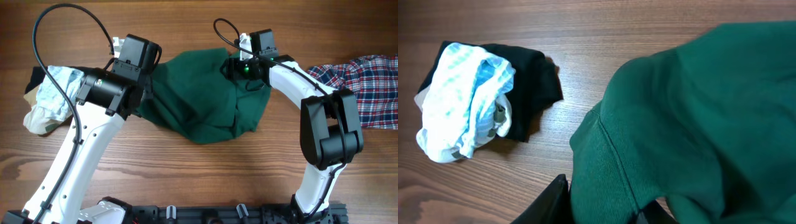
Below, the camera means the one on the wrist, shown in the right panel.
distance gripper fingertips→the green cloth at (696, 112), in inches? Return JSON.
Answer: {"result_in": 10.5}
